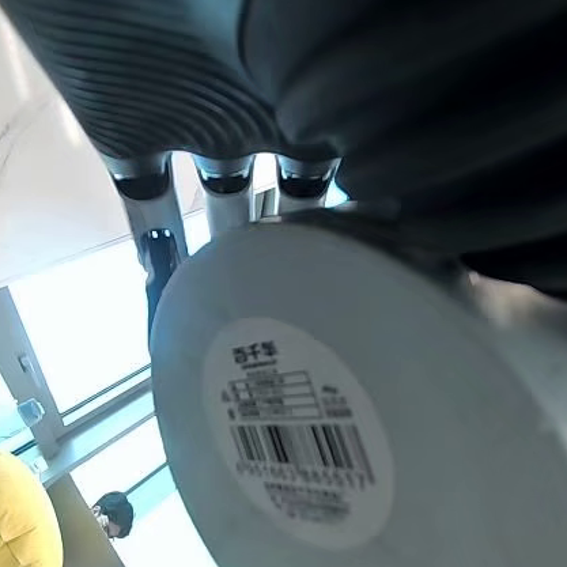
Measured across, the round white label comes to 5.0cm.
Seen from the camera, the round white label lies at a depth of 8.6cm.
